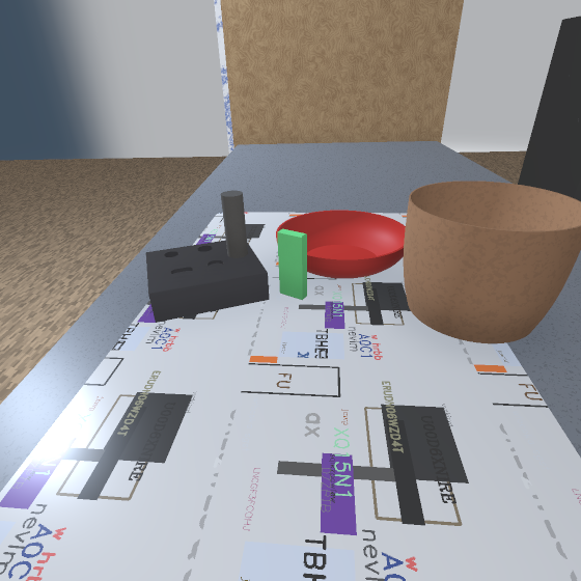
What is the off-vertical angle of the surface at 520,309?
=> 8 deg
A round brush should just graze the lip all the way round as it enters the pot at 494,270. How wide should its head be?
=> 12.3 cm
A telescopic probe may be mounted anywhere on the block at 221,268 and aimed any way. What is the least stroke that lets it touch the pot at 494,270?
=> 11.9 cm
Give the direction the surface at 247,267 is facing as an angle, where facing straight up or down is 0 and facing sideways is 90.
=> 0 deg
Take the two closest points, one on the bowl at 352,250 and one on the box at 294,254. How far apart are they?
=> 1.1 cm
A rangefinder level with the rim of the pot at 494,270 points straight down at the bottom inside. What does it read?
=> 9.2 cm
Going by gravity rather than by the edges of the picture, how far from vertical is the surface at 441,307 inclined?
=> 10 deg
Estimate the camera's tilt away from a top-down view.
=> 60 deg
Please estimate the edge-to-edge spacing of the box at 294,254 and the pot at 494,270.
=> 8.2 cm
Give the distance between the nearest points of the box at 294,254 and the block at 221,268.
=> 1.3 cm
